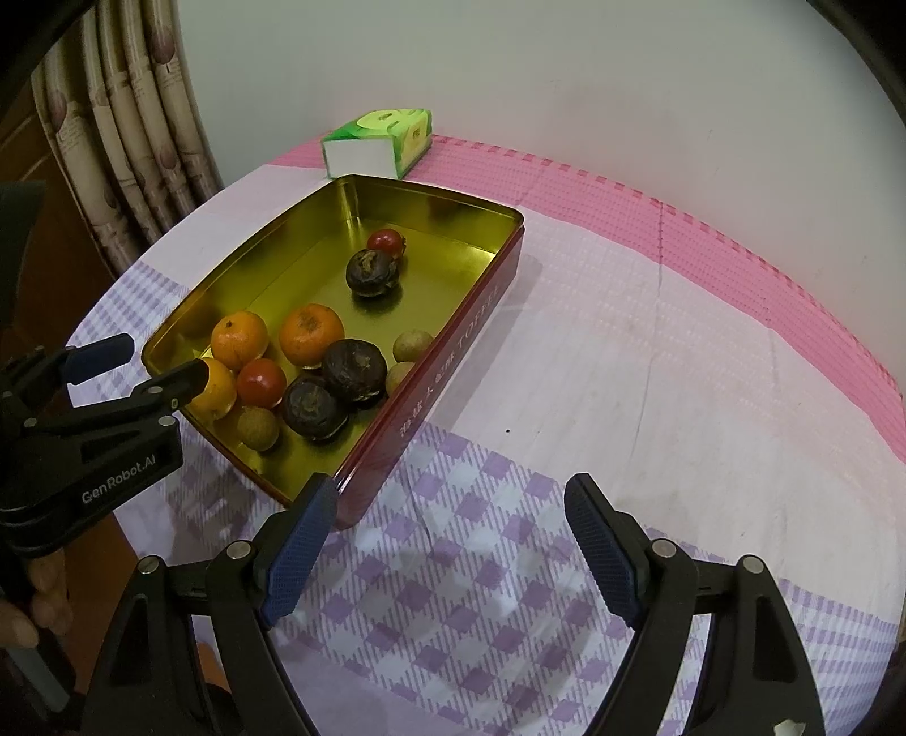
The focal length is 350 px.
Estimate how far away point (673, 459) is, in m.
0.184
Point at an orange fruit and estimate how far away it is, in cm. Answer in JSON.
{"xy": [240, 336], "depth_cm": 19.2}
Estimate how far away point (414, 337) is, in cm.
19.7
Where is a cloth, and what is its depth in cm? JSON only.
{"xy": [646, 356], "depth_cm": 22.5}
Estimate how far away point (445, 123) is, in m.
0.416
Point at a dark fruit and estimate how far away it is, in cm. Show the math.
Position in the image: (354, 366)
Edges: (321, 371), (387, 371)
Size in pixels = 387 - 321 = 66 px
True size ~ 3.7 cm
Depth = focal length * true size / size in pixels = 350 * 3.7 / 66 = 19.6 cm
